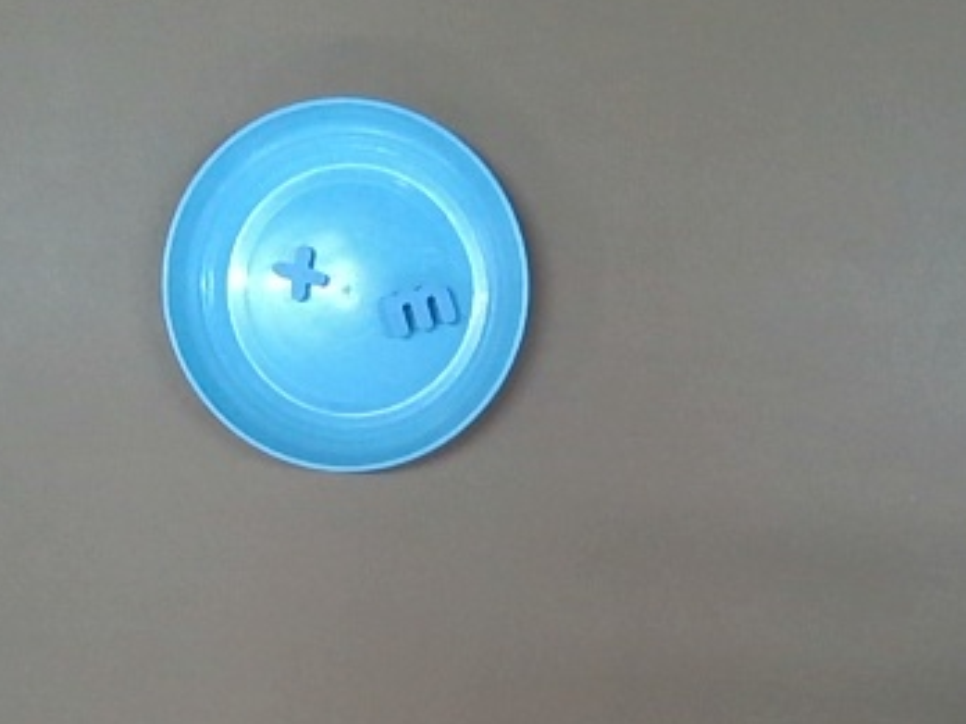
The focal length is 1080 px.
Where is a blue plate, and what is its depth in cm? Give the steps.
Position in the image: (348, 278)
Edge pixels: (345, 101), (345, 470)
Span in the image = 470 − 101 = 369 px
Physical span ≈ 19.7 cm
Distance from the camera = focal length × physical span / span in the image = 1080 × 19.7 / 369 = 57.7 cm
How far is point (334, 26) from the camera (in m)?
0.587
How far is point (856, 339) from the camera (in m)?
0.607
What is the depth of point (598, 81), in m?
0.590
